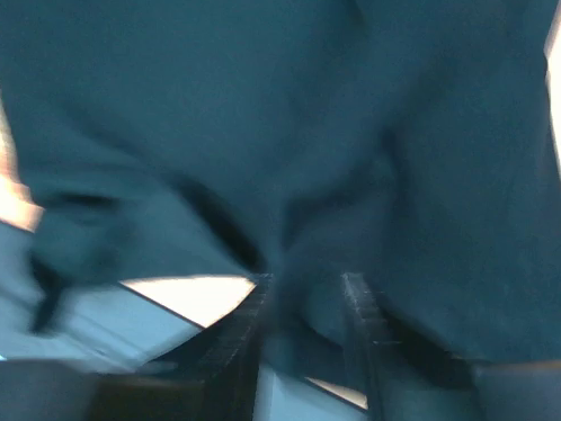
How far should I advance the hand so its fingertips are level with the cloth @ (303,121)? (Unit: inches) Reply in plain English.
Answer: The axial distance from the jaws to the cloth @ (303,121) is 4.5 in.
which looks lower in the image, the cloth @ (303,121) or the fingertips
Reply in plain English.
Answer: In the image, the fingertips appear lower than the cloth @ (303,121).
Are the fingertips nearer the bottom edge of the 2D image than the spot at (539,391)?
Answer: No.
